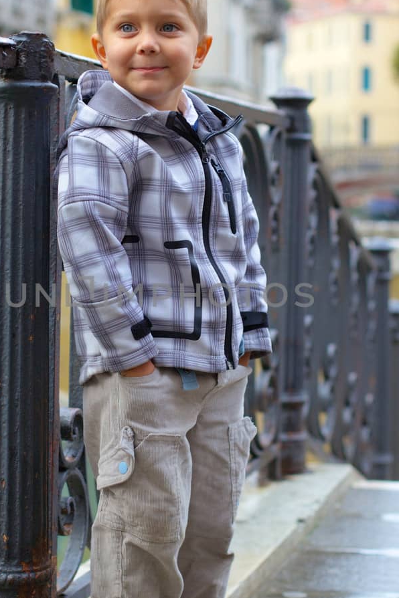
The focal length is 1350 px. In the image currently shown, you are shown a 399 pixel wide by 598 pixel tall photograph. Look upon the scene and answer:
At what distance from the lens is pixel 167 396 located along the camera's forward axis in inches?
88.4

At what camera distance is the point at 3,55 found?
212 centimetres

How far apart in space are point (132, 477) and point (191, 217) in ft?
1.46

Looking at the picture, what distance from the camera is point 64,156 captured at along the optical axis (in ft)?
7.13

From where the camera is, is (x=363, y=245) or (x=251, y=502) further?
(x=363, y=245)

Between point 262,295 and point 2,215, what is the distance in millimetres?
586

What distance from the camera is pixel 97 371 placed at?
7.41 ft

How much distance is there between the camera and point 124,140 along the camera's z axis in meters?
2.18

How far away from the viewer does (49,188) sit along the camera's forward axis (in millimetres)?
2225

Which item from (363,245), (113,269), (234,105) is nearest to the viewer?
(113,269)

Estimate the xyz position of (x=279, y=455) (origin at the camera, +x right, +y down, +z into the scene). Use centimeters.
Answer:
(26, 52, 447)

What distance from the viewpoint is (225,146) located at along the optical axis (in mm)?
2427

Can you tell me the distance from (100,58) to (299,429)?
92.7 inches

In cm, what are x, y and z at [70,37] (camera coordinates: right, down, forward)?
(-211, -427, 2198)

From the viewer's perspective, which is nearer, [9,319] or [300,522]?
[9,319]

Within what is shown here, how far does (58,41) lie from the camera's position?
21.2 metres

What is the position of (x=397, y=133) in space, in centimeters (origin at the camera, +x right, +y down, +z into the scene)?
(1142, -957, 7829)

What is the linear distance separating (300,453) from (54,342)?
2.39 meters

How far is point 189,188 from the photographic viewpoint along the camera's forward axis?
2.26m

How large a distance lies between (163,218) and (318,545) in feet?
6.08

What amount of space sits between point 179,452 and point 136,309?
29 cm

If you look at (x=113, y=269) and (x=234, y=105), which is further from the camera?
(x=234, y=105)

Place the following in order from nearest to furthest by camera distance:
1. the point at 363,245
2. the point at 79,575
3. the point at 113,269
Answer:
the point at 113,269
the point at 79,575
the point at 363,245
